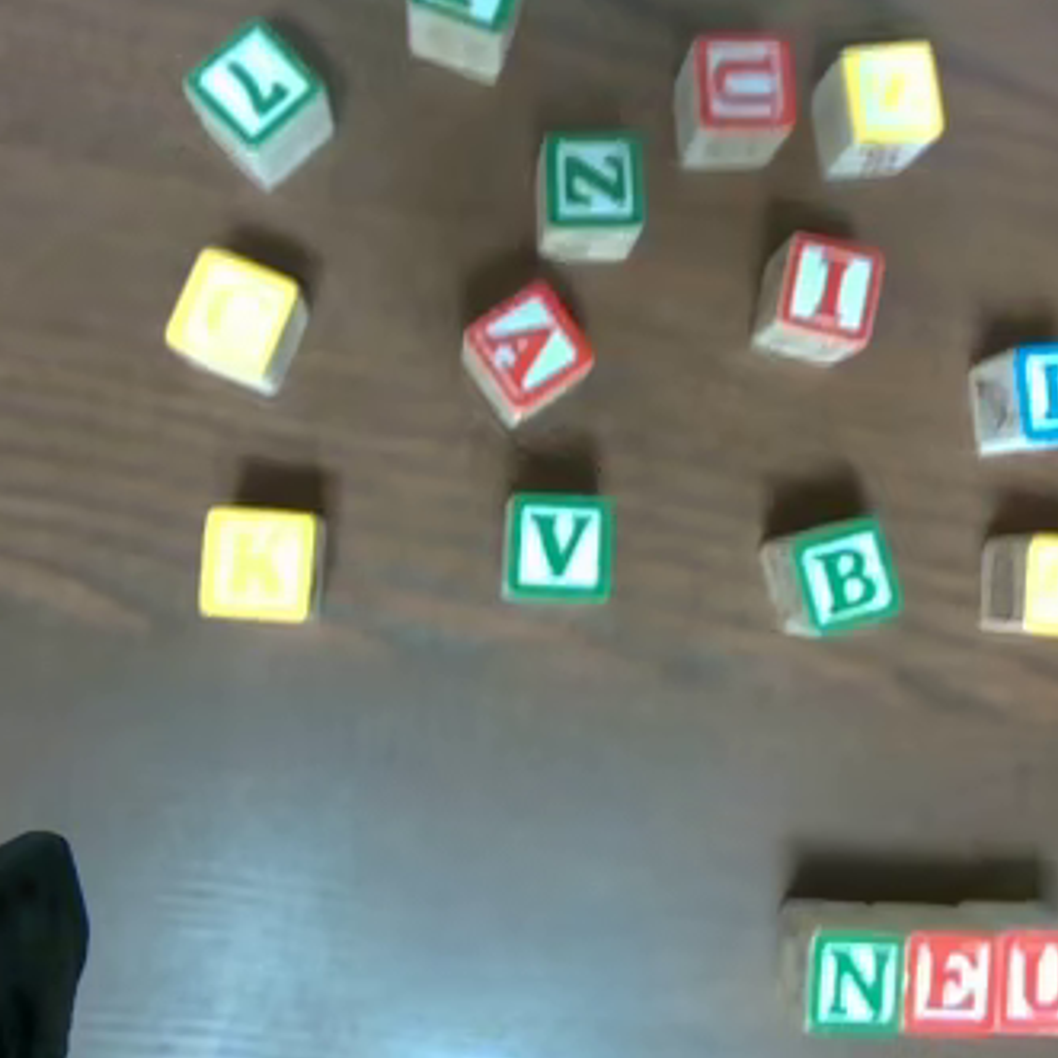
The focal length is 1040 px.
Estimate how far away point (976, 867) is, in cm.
34.7
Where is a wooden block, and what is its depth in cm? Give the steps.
Position in the image: (880, 94)
Edge pixels: (868, 47), (886, 174)
Apparent size = sqrt((886 - 868)^2 + (174 - 47)^2) = 128 px
Real size ≈ 4.0 cm
Distance from the camera = focal length * real size / apparent size = 1040 * 4.0 / 128 = 32.5 cm
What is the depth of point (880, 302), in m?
0.353
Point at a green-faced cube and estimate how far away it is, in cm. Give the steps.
Position in the image: (589, 161)
Edge pixels: (538, 196), (644, 196)
Apparent size = 644 - 538 = 106 px
Real size ≈ 3.2 cm
Distance from the camera = focal length * real size / apparent size = 1040 * 3.2 / 106 = 31.4 cm
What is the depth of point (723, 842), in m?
0.337
